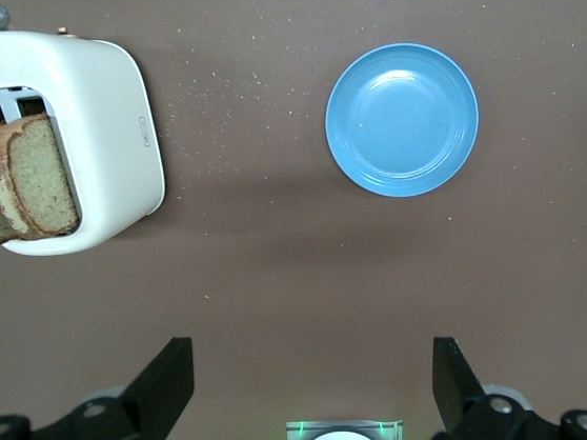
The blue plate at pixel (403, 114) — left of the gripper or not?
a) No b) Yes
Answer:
a)
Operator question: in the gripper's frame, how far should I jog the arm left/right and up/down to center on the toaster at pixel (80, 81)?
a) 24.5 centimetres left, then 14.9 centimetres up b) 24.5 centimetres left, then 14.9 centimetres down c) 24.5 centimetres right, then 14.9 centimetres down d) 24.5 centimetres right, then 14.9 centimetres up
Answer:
a)
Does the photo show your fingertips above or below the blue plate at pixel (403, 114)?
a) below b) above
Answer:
a)
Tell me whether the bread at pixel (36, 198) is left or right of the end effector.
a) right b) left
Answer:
b)
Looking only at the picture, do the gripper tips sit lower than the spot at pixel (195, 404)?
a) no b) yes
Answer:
a)
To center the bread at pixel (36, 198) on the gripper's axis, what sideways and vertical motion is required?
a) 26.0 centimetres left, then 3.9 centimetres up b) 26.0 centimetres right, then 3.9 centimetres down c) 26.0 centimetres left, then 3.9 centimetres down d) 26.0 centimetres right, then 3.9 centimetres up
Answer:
a)
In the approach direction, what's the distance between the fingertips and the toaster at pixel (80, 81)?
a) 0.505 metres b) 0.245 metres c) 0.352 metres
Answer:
b)
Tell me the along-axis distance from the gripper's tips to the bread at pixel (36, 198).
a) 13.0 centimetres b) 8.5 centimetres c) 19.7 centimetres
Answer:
c)
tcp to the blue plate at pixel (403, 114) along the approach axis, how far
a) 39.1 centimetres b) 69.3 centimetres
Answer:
a)
